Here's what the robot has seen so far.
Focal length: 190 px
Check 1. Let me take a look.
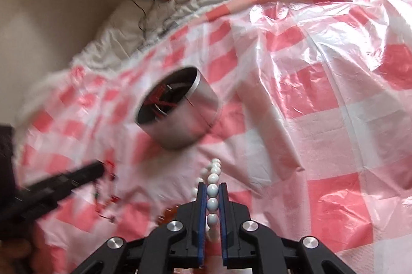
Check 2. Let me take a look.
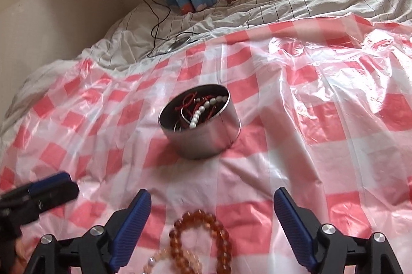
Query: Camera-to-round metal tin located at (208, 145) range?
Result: 22.2 cm.
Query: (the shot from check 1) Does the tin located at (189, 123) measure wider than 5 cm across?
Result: Yes.
